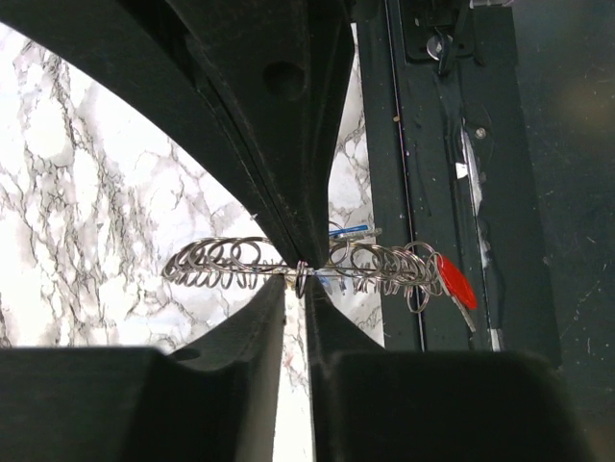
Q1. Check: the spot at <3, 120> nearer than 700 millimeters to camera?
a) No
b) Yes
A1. b

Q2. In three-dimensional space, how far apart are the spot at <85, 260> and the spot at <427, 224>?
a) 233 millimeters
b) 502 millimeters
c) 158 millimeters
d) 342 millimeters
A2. d

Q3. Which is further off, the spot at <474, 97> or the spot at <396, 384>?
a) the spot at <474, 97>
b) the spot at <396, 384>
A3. a

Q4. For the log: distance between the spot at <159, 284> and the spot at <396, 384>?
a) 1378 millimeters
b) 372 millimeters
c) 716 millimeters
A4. b

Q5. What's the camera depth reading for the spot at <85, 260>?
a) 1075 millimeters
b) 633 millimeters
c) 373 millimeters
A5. c

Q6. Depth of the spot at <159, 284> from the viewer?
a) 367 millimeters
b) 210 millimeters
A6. a

